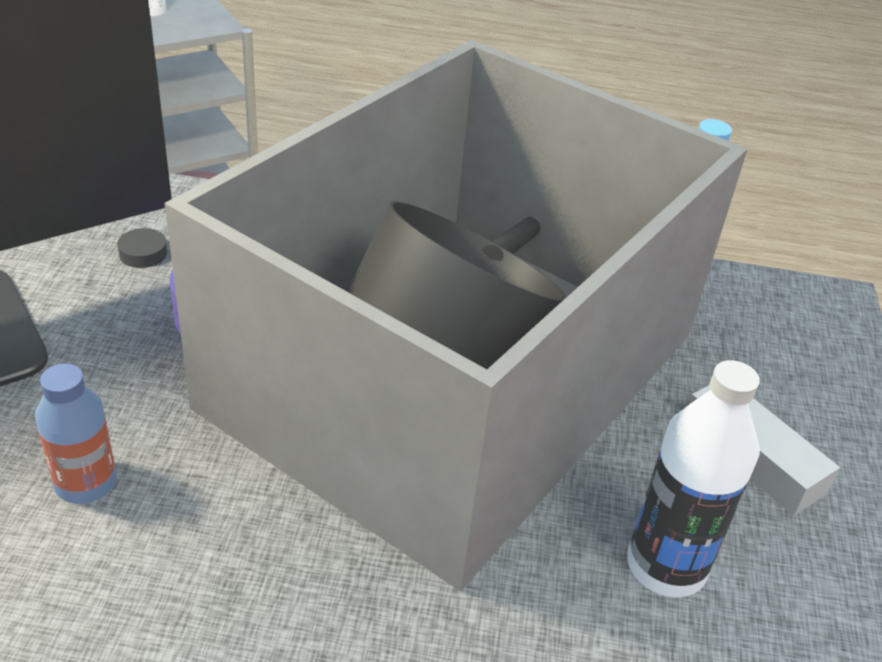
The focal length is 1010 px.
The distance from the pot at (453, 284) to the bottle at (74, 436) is 31 cm.
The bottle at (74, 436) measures 5 cm across.
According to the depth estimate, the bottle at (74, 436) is 76 cm from the camera.
